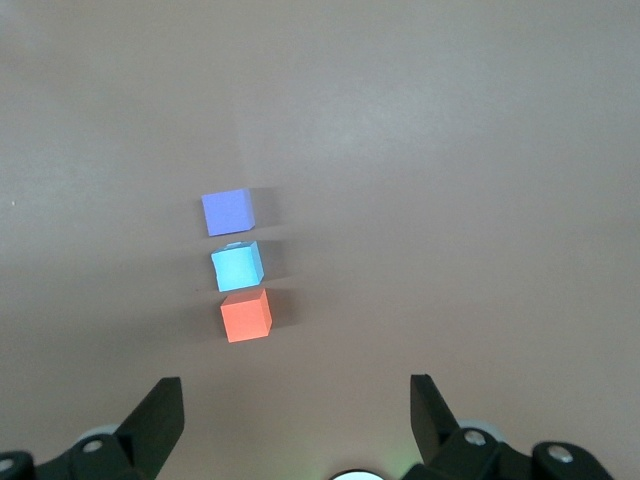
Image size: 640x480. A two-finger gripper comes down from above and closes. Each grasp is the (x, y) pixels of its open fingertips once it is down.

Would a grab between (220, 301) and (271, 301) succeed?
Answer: Yes

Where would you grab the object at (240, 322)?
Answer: [[223, 299], [271, 327]]

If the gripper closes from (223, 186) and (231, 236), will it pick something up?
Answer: Yes

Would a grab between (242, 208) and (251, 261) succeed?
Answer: No

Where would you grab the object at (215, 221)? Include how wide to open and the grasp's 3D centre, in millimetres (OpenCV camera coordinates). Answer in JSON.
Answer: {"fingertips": [[228, 185], [234, 235]], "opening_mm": 76, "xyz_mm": [-138, -47, 590]}

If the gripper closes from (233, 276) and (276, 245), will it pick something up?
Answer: No

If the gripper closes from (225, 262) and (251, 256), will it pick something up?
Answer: No

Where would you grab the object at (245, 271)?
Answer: [[211, 271], [267, 257]]

